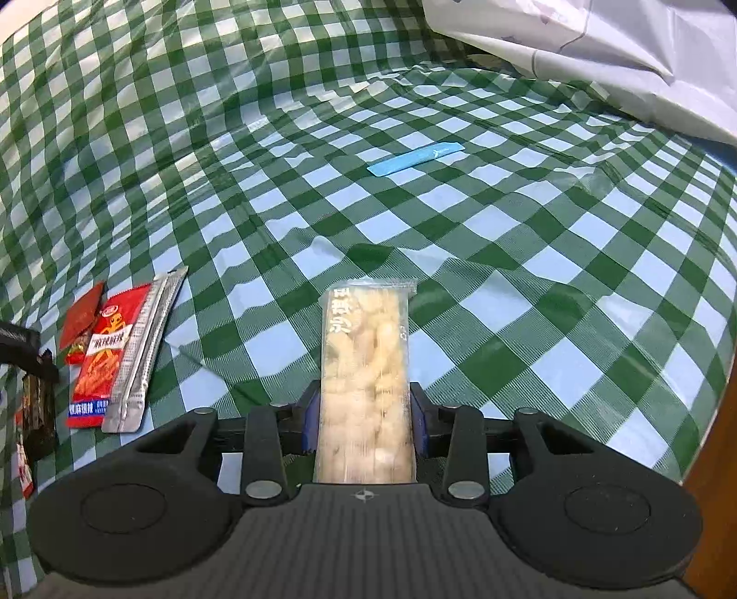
Does the camera see pixel 407,145 from a shorter distance than pixel 617,340? Answer yes or no.
No.

Is pixel 385,12 at less than 200 mm from the camera? Answer yes or no.
No.

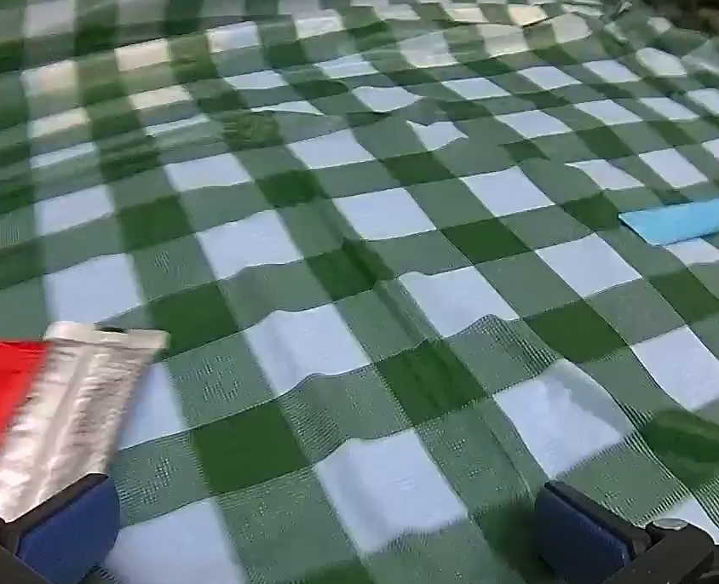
Does the camera see pixel 290,14 from a shorter distance than pixel 699,248? Answer yes or no.
No.

Is pixel 712,321 at less than 100 mm from the camera? Answer yes or no.
No.

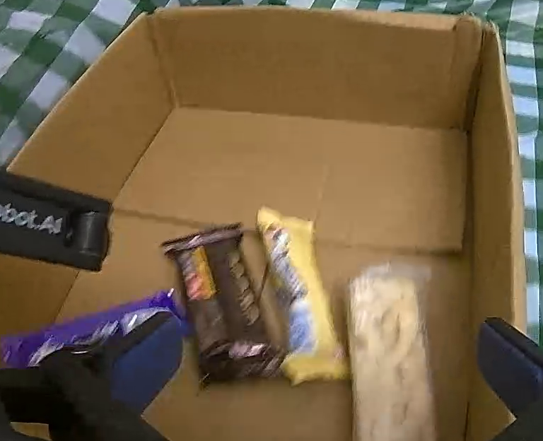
Does the camera see pixel 223,396 from a shorter distance than pixel 44,78? Answer yes or no.
Yes.

Is pixel 309,331 at less than 100 mm from the camera? Answer yes or no.
No.

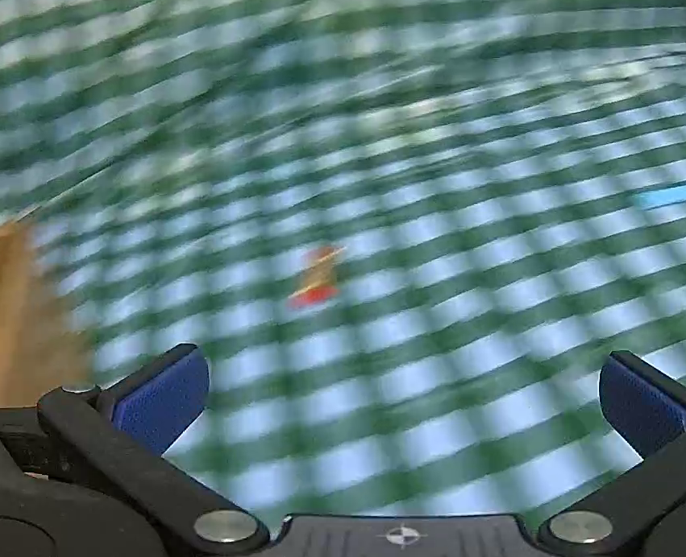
Does the camera see pixel 359,175 from a shorter distance than pixel 376,486? Answer yes or no.
No.

Is pixel 250,240 at less than 1000 mm from the camera? Answer yes or no.
Yes.

